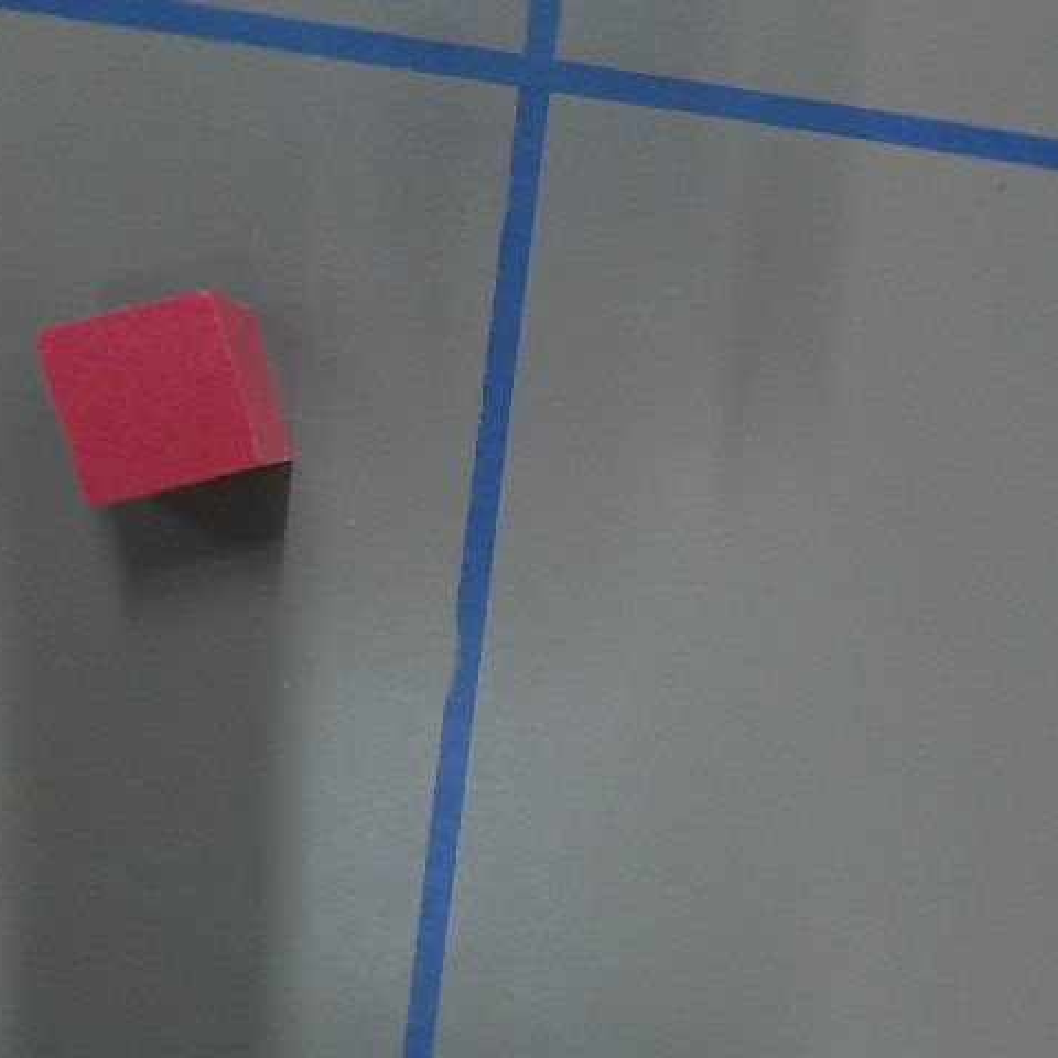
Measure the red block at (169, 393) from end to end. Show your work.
Real size ~ 5.9 cm
Edge pixels: (63, 419), (267, 370)
Size in pixels = sqrt((267 - 63)**2 + (419 - 370)**2) = 210 px
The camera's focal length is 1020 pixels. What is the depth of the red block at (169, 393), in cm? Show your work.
Depth = focal length * real size / size in pixels = 1020 * 5.9 / 210 = 28.7 cm
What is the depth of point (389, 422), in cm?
33.5
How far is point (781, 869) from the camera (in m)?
0.361
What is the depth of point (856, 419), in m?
0.348
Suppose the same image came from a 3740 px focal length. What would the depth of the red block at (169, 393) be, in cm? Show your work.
Depth = focal length * real size / size in pixels = 3740 * 5.9 / 210 = 105.1 cm
